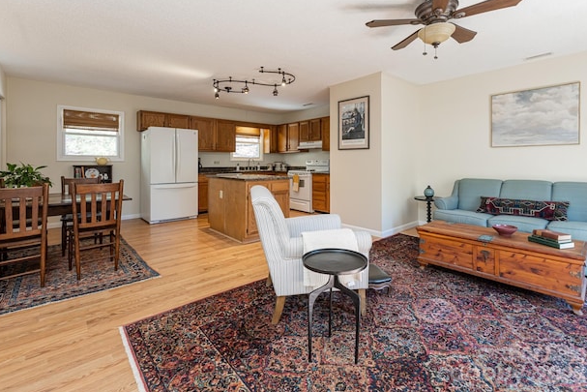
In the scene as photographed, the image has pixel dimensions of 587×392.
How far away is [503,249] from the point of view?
2.51m

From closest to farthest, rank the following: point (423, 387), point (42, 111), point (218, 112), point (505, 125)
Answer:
point (423, 387) < point (505, 125) < point (42, 111) < point (218, 112)

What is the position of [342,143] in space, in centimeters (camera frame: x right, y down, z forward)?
(84, -88, 485)

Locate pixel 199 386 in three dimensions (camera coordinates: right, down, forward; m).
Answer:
(-0.48, 0.97, 1.48)

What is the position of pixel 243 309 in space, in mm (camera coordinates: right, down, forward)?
(-390, 883, 2256)

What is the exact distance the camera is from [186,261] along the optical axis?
3.37m

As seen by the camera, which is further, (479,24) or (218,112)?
(218,112)

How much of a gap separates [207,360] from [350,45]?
3335 mm

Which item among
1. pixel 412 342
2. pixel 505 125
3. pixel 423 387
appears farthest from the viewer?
pixel 505 125

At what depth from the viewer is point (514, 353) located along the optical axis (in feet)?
5.60

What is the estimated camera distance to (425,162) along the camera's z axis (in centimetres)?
511

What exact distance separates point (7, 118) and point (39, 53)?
1894 mm

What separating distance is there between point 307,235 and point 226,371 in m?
0.92

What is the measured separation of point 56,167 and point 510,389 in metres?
6.71

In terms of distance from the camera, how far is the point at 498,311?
7.24 feet

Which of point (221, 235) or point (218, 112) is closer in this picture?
point (221, 235)

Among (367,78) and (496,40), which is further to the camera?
(367,78)

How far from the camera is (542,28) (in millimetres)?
2879

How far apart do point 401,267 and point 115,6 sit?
3.73 meters

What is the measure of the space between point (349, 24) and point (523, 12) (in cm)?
157

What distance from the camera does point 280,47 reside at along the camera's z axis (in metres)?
3.40

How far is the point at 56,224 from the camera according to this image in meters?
5.21

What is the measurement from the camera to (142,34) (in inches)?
121
